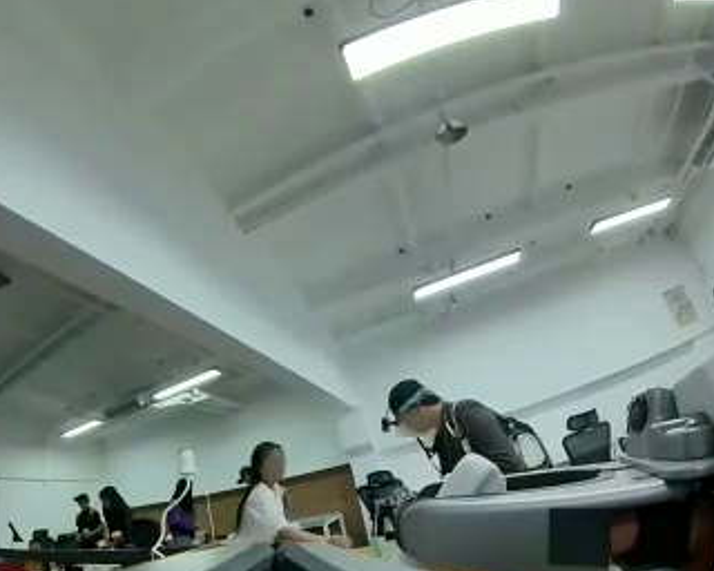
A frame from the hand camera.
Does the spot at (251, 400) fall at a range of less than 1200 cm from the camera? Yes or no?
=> yes
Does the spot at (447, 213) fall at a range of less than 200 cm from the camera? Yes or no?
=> no
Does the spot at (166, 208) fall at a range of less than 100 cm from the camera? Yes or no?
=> no
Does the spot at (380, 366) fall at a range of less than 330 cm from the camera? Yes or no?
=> no
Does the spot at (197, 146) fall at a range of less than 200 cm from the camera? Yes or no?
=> no
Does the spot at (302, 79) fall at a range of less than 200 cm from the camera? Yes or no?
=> no
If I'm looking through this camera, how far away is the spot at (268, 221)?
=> 329 cm
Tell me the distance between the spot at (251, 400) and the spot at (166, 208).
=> 454 cm
